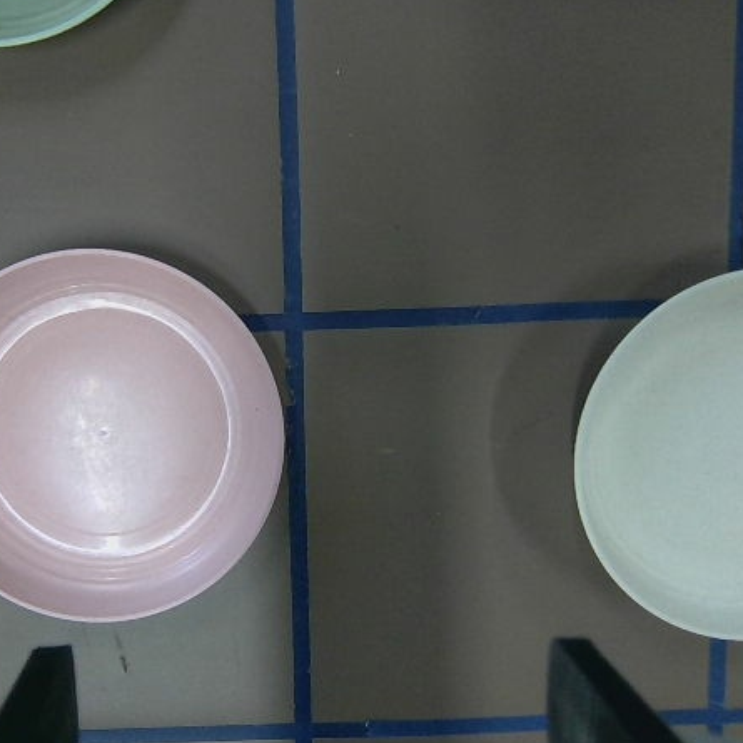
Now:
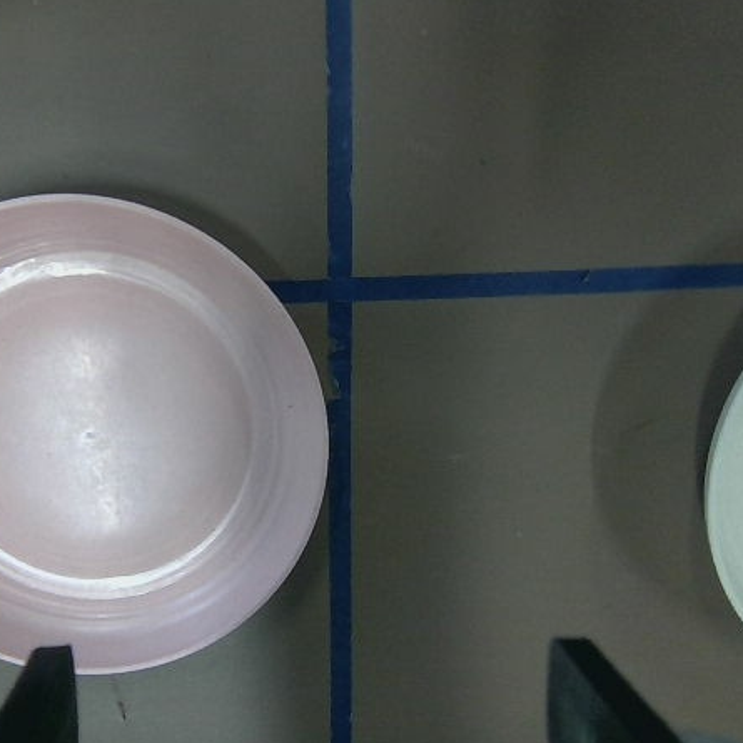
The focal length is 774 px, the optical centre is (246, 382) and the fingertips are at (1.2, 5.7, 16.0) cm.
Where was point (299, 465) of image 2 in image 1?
[263, 454]
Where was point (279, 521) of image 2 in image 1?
[248, 500]
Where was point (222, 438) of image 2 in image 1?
[205, 435]
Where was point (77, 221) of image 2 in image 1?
[97, 269]
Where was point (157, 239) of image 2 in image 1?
[156, 282]
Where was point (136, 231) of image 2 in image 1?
[140, 276]
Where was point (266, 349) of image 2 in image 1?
[237, 365]
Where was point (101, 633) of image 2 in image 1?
[109, 591]
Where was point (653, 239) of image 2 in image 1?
[527, 283]
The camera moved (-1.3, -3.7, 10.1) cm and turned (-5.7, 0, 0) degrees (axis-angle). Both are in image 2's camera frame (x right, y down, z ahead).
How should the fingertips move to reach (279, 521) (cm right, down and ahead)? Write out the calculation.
Match in image 1: (248, 500)
Lens distortion: small
Corrected for the turn = (248, 500) rotated by (5.7, 0, 0) degrees = (248, 422)
Disparity in y = 422 - 521 = -99 px
Pixels from centre = 422 - 382 = 40 px
Depth = (focal length * move down - pixels from centre * move ahead) / disparity = (774 * (-3.7) - 40 * 10.1) / (-99) = (-2863.8 - 404) / (-99) = -3267.8 / (-99) = 33.0 cm
Right of the camera = (x - centre x) * depth / focal length = (279 - 246) * 33.0 / 774 = 1.4 cm
Down from the camera = (y - centre y) * depth / focal length = (521 - 382) * 33.0 / 774 = 5.9 cm
From the fingertips = (right, down, depth) - fingertips = (1.4, 5.9, 33.0) - (1.2, 5.7, 16.0) = (0.2, 0.2, 17.0) cm
Between the fingers? no
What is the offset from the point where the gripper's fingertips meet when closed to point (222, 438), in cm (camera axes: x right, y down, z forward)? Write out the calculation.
Match in image 1: (205, 435)
Lens distortion: small
Corrected for the turn = (205, 435) rotated by (5.7, 0, 0) degrees = (205, 358)
Disparity in y = 358 - 438 = -80 px
Pixels from centre = 358 - 382 = -24 px
Depth = (focal length * move down - pixels from centre * move ahead) / disparity = (774 * (-3.7) - (-24) * 10.1) / (-80) = (-2863.8 - (-242.4)) / (-80) = -2621.4 / (-80) = 32.8 cm
Right of the camera = (x - centre x) * depth / focal length = (222 - 246) * 32.8 / 774 = -1.0 cm
Down from the camera = (y - centre y) * depth / focal length = (438 - 382) * 32.8 / 774 = 2.4 cm
From the fingertips = (right, down, depth) - fingertips = (-1.0, 2.4, 32.8) - (1.2, 5.7, 16.0) = (-2.2, -3.3, 16.8) cm
Between the fingers? no
